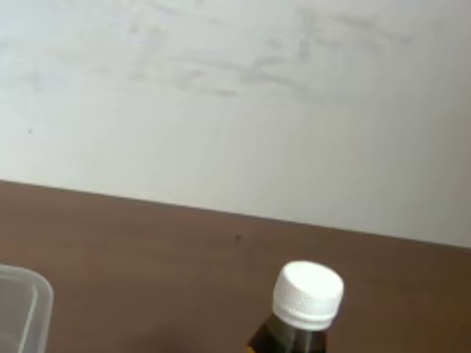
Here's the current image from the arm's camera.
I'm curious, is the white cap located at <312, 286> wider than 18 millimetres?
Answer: yes
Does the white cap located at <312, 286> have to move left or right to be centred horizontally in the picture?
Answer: left
